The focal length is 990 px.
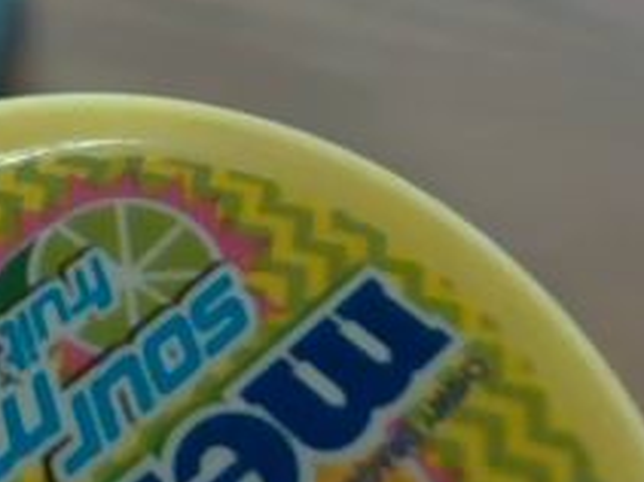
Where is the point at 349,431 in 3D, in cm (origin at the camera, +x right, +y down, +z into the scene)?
(0.1, 1.3, 6.9)

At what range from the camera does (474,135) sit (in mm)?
389

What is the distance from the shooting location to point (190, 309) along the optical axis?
0.071m

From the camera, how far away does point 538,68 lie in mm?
416

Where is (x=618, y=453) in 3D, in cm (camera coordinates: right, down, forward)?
(1.9, 1.4, 7.4)

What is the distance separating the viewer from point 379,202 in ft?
0.260

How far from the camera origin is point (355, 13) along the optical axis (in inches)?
16.00

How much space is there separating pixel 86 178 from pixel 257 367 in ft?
0.065

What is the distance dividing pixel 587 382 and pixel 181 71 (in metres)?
0.309

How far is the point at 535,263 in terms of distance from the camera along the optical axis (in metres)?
0.366

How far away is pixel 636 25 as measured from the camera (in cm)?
44.3

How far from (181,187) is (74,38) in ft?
1.005

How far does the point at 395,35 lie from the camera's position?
40.6 centimetres

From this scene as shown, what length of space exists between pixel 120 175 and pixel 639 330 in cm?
31.3

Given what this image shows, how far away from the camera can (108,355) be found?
0.223ft

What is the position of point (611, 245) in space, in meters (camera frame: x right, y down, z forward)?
(0.096, 0.001, 0.380)
